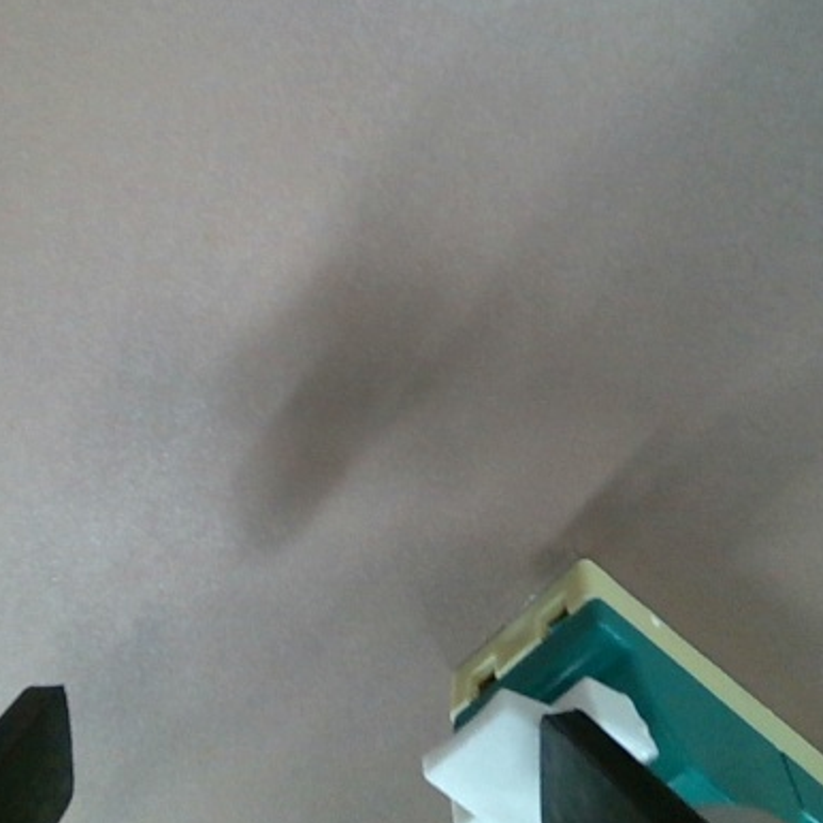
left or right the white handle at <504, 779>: Right.
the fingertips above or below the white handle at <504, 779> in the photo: Above.
